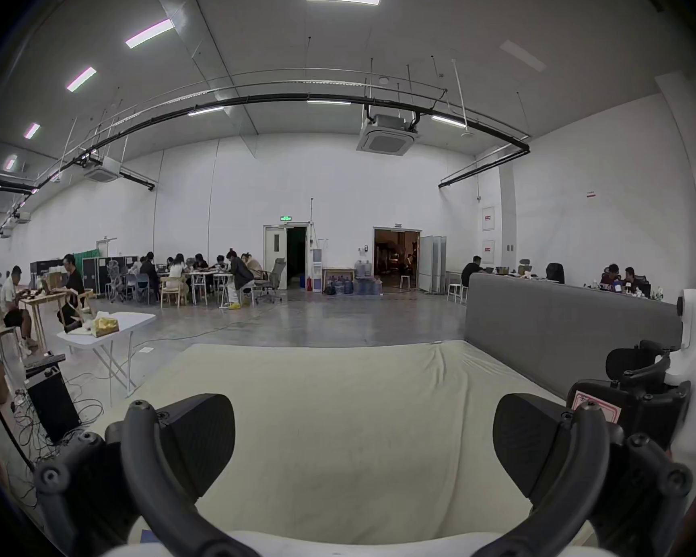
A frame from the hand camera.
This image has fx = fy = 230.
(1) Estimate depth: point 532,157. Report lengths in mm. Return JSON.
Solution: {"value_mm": 5180}
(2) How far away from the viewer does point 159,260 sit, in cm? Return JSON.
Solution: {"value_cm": 646.9}
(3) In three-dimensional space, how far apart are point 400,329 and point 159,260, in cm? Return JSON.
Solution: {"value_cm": 832.0}
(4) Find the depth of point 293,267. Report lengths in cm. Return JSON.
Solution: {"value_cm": 748.0}
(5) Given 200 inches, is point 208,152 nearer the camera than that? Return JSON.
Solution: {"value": false}
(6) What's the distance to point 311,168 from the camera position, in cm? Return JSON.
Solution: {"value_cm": 691.1}
